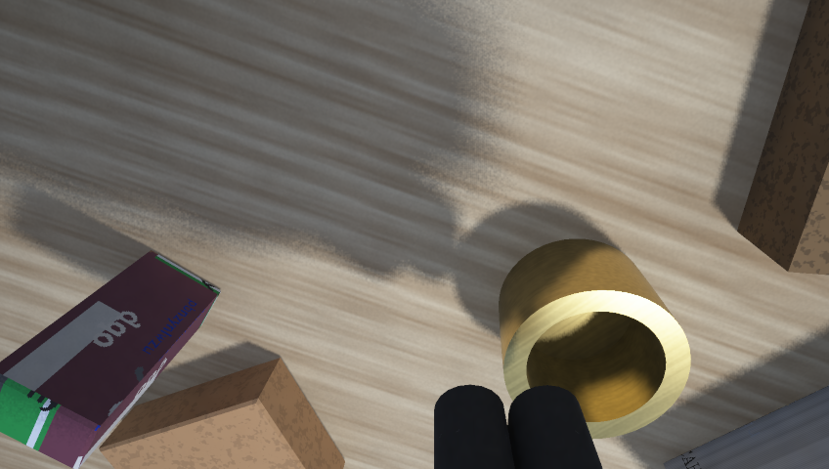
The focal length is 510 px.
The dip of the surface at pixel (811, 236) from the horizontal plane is 0 degrees.
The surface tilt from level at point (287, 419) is 90 degrees.
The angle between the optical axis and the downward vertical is 24 degrees.
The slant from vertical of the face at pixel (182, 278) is 0 degrees.
